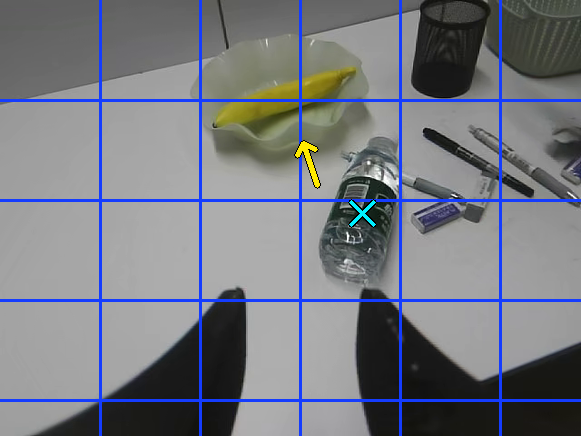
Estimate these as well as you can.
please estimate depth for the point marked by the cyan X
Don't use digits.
Fifteen inches
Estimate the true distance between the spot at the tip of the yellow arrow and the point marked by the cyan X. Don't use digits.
Seven inches
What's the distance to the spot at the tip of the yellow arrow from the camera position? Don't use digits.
Twenty-one inches
